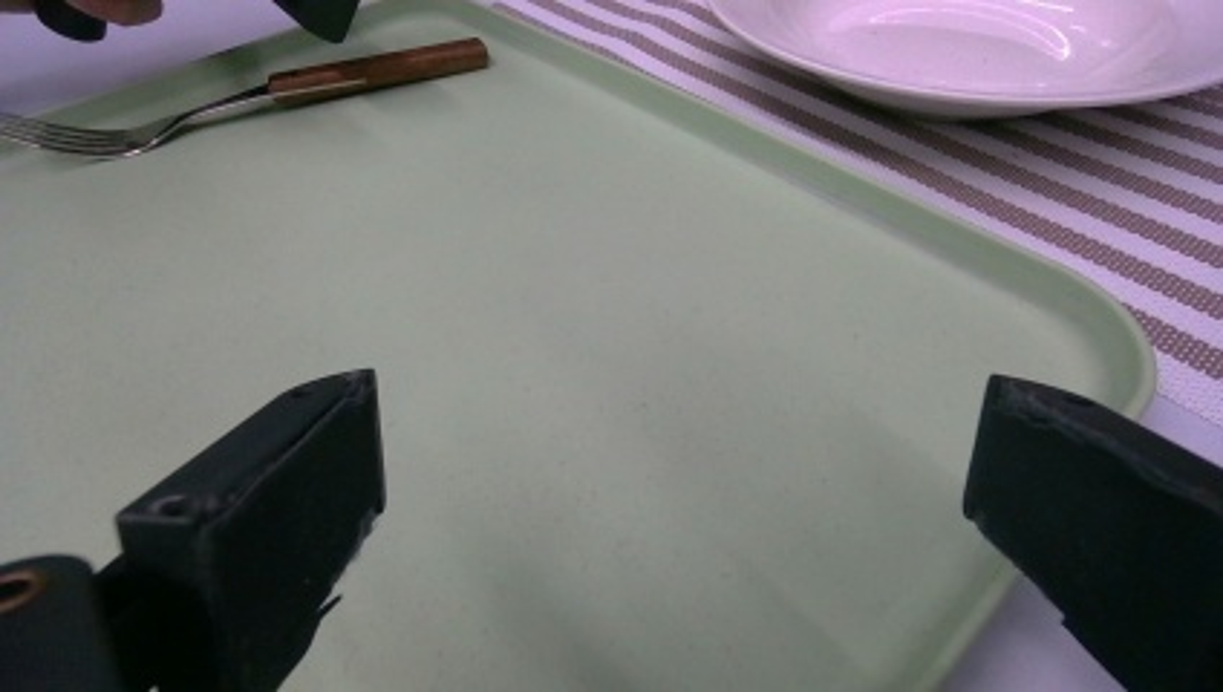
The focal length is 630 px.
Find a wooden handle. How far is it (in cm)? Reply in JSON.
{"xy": [333, 79], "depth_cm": 28.2}
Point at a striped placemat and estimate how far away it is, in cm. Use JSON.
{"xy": [1088, 183], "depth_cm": 21.5}
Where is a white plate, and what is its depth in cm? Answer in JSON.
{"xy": [950, 59], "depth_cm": 26.5}
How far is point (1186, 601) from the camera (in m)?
0.060
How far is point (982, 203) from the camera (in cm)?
21.1
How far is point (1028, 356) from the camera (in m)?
0.163
